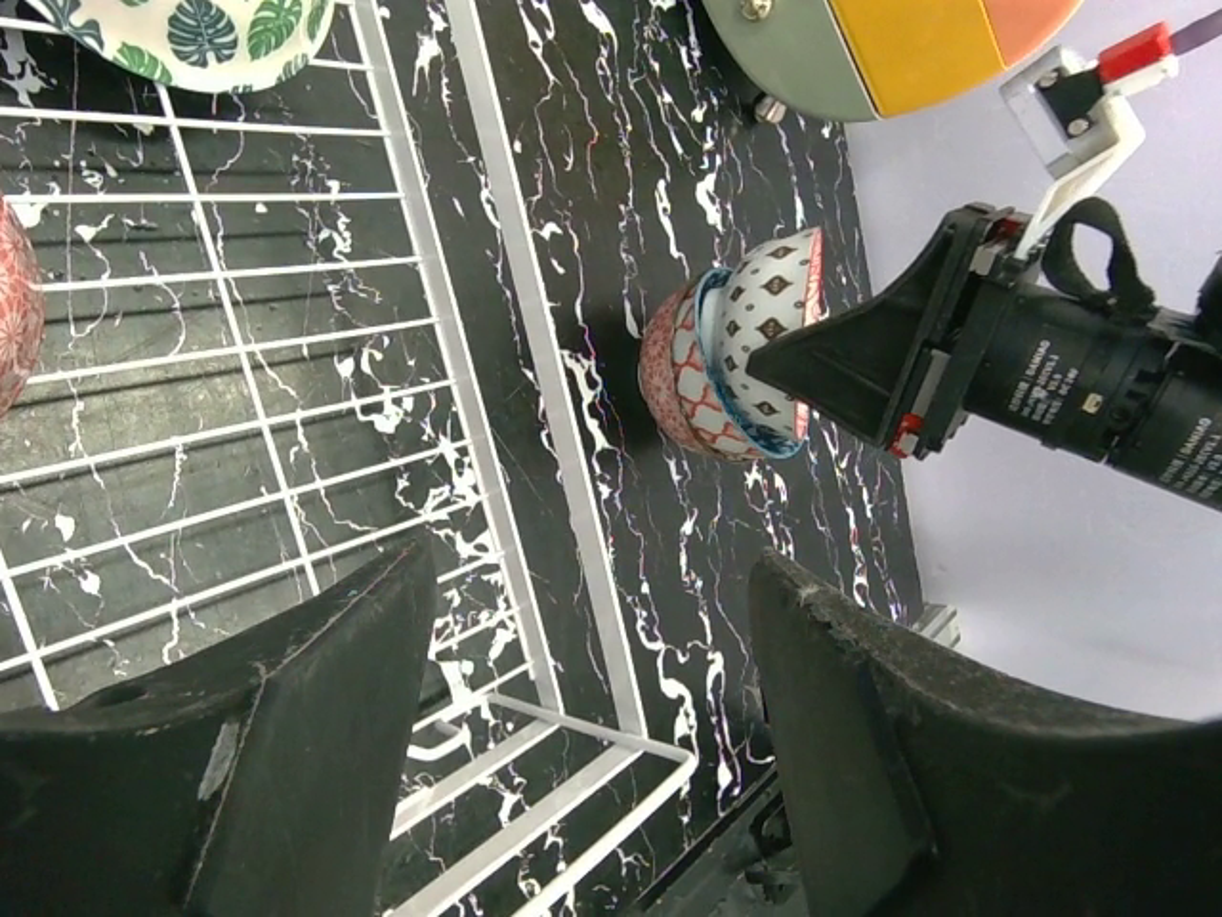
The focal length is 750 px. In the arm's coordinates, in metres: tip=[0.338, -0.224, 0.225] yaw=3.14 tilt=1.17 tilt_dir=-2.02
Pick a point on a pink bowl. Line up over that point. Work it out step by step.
Pink bowl: pixel (31, 306)
Going straight down, the gripper lands at: (217, 550)
Gap right in the picture: about -0.074 m
Gap up in the picture: about 0.067 m
Picture right, in the arm's axes = (cos(yaw), sin(yaw)) = (cos(3.14), sin(3.14)) = (-1.000, 0.002)
Picture up, in the arm's axes = (-sin(yaw), cos(yaw)) = (-0.002, -1.000)
Move = gap right * picture right + gap up * picture up = -0.074 * (-1.000, 0.002) + 0.067 * (-0.002, -1.000) = (0.074, -0.067) m
Goal = tip + move = (0.338, -0.224) + (0.074, -0.067) = (0.412, -0.291) m
Length of the move = sqrt(0.074^2 + (-0.067)^2) = 0.100 m
Already lined up (within 0.02 m)? 0.100 >= 0.02, so no
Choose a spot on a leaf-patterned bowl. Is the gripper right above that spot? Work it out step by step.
Leaf-patterned bowl: pixel (201, 46)
Going straight down, the gripper lands at: (217, 550)
Gap right in the picture: about -0.037 m
Gap up in the picture: about 0.162 m
Picture right, in the arm's axes = (cos(yaw), sin(yaw)) = (cos(3.14), sin(3.14)) = (-1.000, 0.002)
Picture up, in the arm's axes = (-sin(yaw), cos(yaw)) = (-0.002, -1.000)
Move = gap right * picture right + gap up * picture up = -0.037 * (-1.000, 0.002) + 0.162 * (-0.002, -1.000) = (0.037, -0.162) m
Goal = tip + move = (0.338, -0.224) + (0.037, -0.162) = (0.375, -0.386) m
Length of the move = sqrt(0.037^2 + (-0.162)^2) = 0.166 m
Lined up (within 0.02 m)? 0.166 >= 0.02, so no
